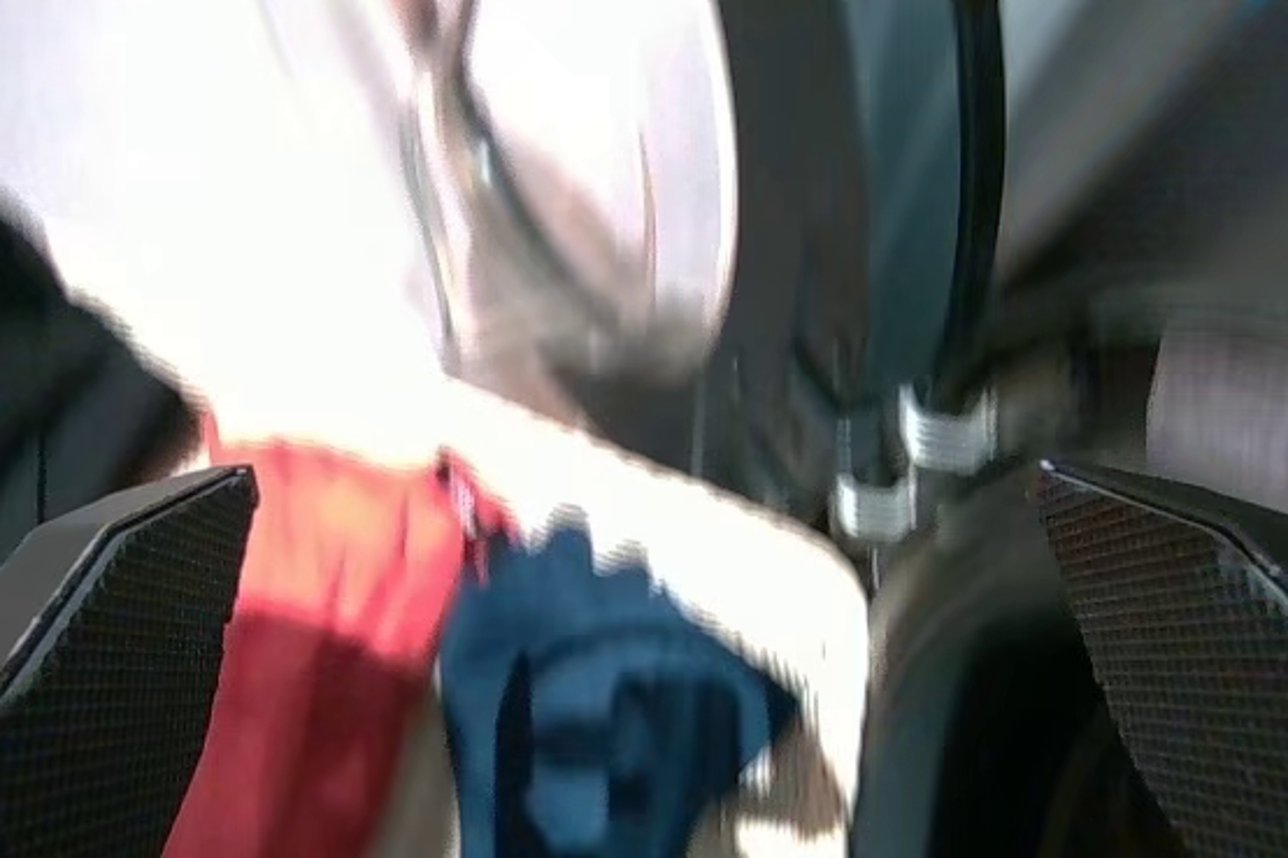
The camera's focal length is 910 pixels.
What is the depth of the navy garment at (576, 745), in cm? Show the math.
Physical size ≈ 12.3 cm
Endpoints: (449, 745), (773, 745)
Size in the image = 773 - 449 = 324 px
Distance from the camera = focal length * physical size / size in the image = 910 * 12.3 / 324 = 34.5 cm
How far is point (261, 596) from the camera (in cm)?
33.5
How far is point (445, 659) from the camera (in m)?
0.349
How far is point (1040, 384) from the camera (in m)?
0.232
